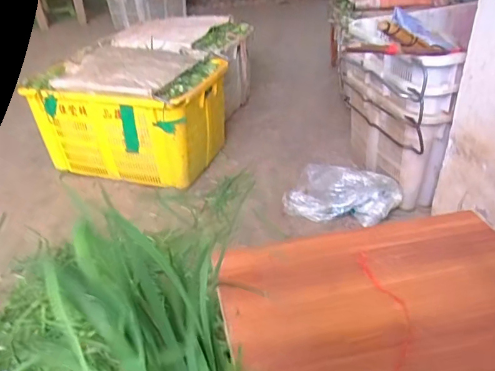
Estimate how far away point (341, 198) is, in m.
1.277
